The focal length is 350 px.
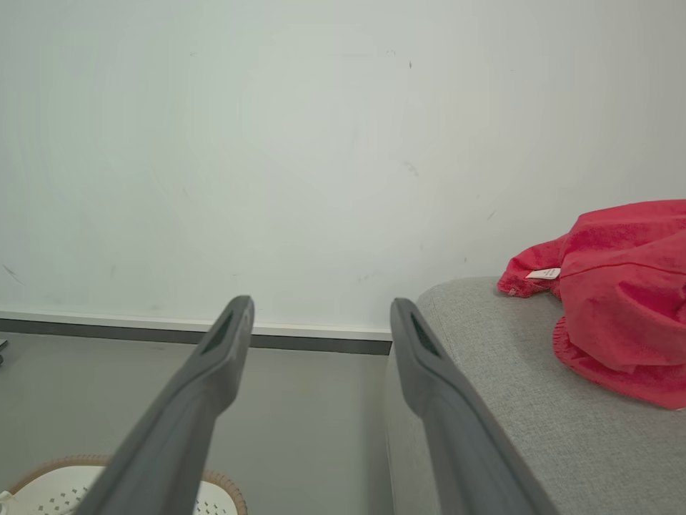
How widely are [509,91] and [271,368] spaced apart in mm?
695

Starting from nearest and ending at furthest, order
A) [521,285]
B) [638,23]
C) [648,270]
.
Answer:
[648,270], [521,285], [638,23]

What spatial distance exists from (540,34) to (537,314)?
1.467 ft

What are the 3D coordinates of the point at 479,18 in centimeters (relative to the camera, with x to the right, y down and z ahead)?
(20.2, -35.7, 54.6)

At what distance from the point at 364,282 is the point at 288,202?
229mm

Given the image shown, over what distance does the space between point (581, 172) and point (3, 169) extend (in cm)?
110.1

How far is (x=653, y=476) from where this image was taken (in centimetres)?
20.6

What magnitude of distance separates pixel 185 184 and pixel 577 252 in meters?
0.635

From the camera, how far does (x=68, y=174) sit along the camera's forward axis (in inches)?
26.06

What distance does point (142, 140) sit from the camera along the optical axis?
0.633 metres

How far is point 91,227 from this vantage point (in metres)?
0.707

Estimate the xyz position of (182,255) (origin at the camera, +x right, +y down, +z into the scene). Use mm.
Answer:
(-342, -4, 728)

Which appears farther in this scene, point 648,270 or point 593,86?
point 593,86

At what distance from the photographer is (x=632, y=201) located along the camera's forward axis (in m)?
0.646

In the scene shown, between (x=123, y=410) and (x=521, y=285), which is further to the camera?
(x=123, y=410)

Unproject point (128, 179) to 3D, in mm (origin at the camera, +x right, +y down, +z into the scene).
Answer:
(-415, -152, 664)

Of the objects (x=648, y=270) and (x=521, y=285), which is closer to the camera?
(x=648, y=270)

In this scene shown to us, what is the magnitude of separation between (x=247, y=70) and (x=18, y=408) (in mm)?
779

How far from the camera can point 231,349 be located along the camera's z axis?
3.31 inches

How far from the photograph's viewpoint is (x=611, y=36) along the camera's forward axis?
547 millimetres

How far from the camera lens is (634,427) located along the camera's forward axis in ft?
0.777

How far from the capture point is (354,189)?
659 millimetres

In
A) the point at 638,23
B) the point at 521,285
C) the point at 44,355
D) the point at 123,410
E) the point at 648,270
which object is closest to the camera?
the point at 648,270
